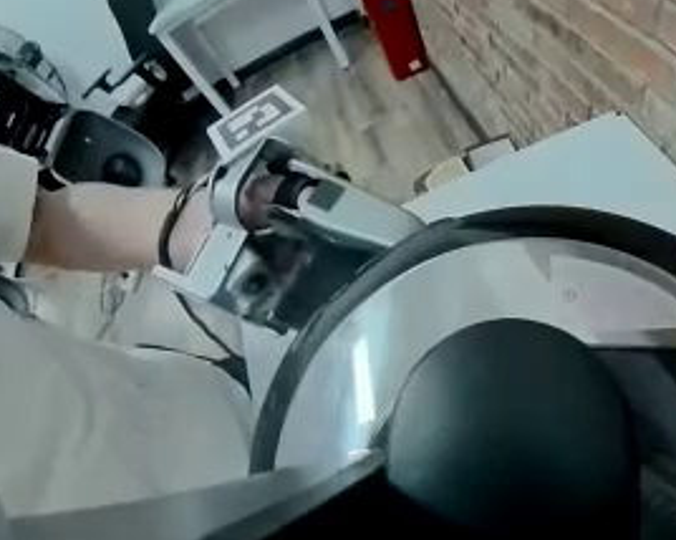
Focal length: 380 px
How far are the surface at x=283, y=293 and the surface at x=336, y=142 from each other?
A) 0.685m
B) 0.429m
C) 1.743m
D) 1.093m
C)
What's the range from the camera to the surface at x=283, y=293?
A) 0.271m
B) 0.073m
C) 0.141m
A)
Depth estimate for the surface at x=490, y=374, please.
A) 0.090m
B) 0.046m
A)
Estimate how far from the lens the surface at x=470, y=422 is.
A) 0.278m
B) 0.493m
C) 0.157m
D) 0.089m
D)
